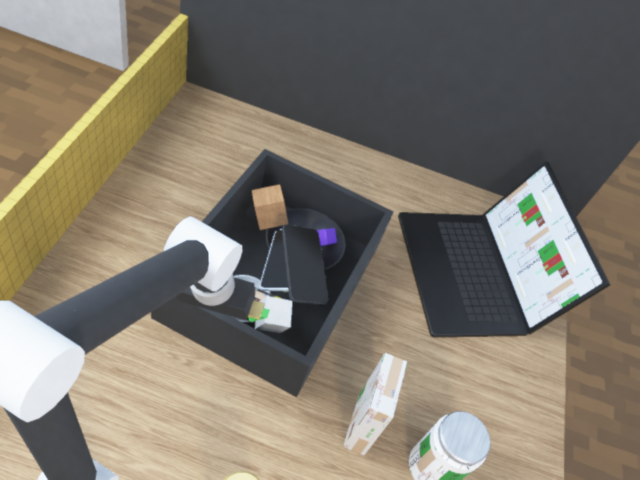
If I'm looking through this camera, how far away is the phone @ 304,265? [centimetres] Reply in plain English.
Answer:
The distance from the camera to the phone @ 304,265 is 108.3 centimetres.
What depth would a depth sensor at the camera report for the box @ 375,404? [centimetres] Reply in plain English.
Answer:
From the lens, the box @ 375,404 is about 87.5 centimetres away.
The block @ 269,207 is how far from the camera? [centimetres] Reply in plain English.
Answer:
Relative to the camera, the block @ 269,207 sits at a depth of 115.7 centimetres.
